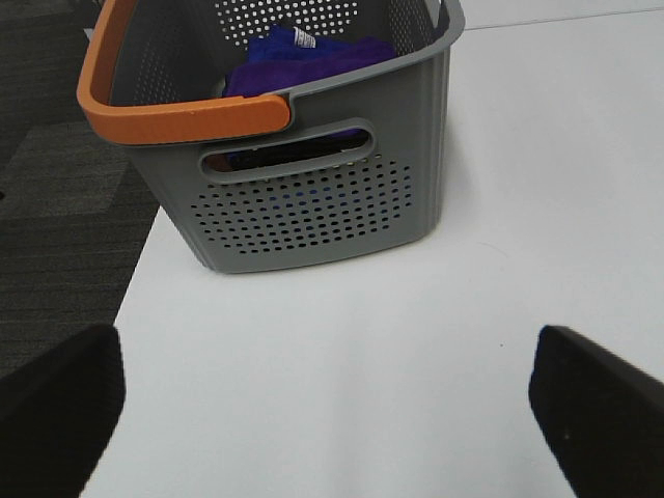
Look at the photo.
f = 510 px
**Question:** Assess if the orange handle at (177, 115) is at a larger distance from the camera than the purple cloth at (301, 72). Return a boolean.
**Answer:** false

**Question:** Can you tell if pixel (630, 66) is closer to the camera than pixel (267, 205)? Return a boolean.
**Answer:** false

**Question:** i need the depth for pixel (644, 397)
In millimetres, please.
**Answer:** 86 mm, roughly.

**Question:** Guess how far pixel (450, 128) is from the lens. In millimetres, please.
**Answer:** Looks like 557 mm.

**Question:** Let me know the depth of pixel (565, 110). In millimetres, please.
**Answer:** Maybe 545 mm.

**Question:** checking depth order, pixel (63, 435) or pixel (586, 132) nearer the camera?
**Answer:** Pixel (63, 435), I think.

